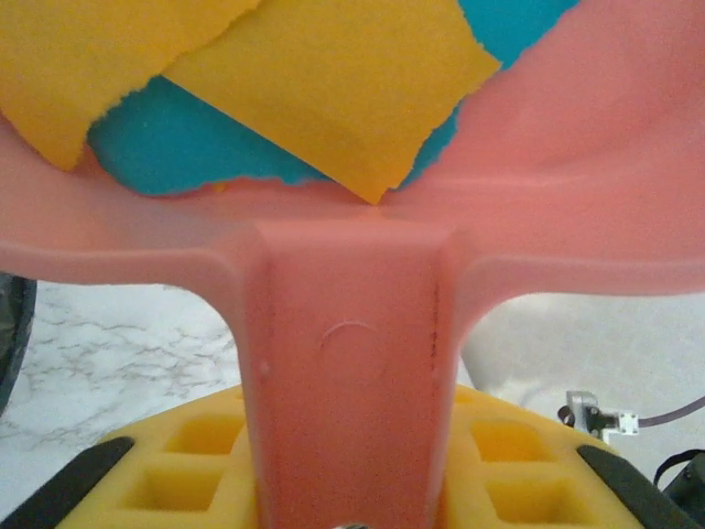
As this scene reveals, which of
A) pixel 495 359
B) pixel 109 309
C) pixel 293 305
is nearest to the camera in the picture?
pixel 293 305

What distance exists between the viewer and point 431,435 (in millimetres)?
63

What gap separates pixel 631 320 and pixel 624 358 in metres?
0.07

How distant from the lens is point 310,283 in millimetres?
57

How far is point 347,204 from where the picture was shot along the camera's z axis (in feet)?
0.23

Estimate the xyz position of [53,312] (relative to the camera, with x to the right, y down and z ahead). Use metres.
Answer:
(-0.249, 0.042, 0.357)

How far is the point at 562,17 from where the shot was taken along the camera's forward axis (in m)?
0.07

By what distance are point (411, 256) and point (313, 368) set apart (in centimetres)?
2.1

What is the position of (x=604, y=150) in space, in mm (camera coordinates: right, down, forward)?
(42, -19, 71)

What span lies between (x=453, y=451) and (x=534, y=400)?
2.770ft

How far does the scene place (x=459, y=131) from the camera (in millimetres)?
71

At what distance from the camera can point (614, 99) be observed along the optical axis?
69 millimetres

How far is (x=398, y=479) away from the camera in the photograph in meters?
0.07

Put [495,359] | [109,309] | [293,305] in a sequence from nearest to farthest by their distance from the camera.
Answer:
[293,305] → [109,309] → [495,359]

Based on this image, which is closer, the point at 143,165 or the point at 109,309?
the point at 143,165

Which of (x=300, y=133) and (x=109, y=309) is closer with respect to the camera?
(x=300, y=133)

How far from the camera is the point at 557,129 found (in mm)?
71

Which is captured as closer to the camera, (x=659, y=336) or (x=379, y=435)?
(x=379, y=435)

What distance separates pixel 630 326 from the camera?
0.70m

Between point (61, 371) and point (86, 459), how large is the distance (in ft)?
1.15

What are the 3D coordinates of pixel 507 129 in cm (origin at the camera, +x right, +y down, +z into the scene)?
(2.6, -2.2, 7.1)

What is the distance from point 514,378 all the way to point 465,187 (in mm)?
839

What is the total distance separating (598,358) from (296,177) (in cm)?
81.5
